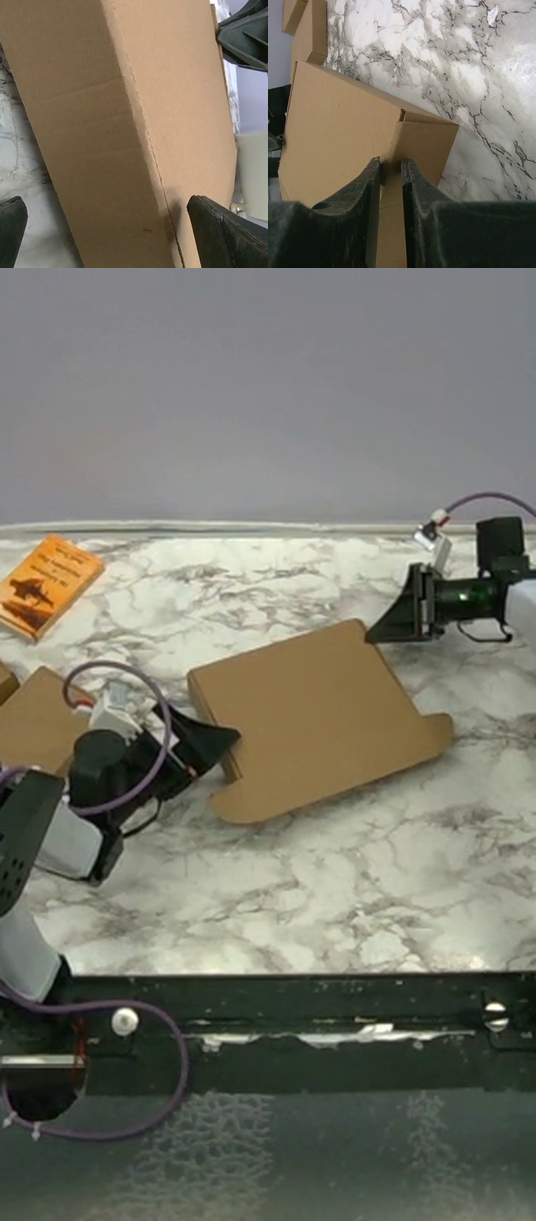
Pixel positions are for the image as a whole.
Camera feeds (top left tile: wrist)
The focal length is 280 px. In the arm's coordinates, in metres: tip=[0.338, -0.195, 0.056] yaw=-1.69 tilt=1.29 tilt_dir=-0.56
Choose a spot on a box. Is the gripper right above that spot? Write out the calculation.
Box: pixel (119, 98)
Spot straight below the gripper: (108, 202)
Gap right in the image ~ -0.030 m, ignoring height (the point only appears right of the landing spot because of the viewpoint)
Gap up in the image ~ 0.040 m
Image right, in the arm's axes = (cos(yaw), sin(yaw)) = (cos(-1.69), sin(-1.69)) = (-0.119, -0.993)
Image up, in the arm's axes = (-sin(yaw), cos(yaw)) = (0.993, -0.119)
Move = gap right * image right + gap up * image up = -0.030 * (-0.119, -0.993) + 0.040 * (0.993, -0.119) = (0.043, 0.025) m
New position = tip + move = (0.338, -0.195) + (0.043, 0.025) = (0.381, -0.170) m
Length of the move = sqrt(0.043**2 + 0.025**2) = 0.050 m
Lined up (within 0.02 m)? 0.050 >= 0.02, so no
